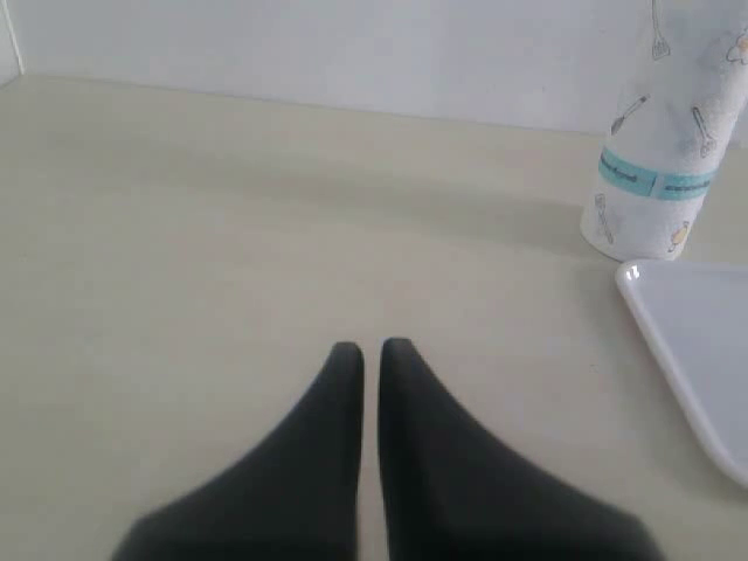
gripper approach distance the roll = 29 centimetres
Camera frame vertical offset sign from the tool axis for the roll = up
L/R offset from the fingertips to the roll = 20 centimetres to the right
